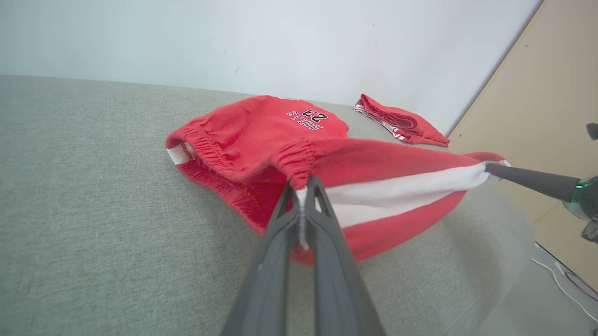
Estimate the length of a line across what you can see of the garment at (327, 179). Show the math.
Physical size ≈ 25.9 cm
Opposite edges: (169, 136), (447, 213)
Apparent size = √((447 − 169)² + (213 − 136)²) = 288 px
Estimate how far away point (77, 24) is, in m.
0.38
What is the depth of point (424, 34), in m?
0.78
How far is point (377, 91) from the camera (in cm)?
84.5
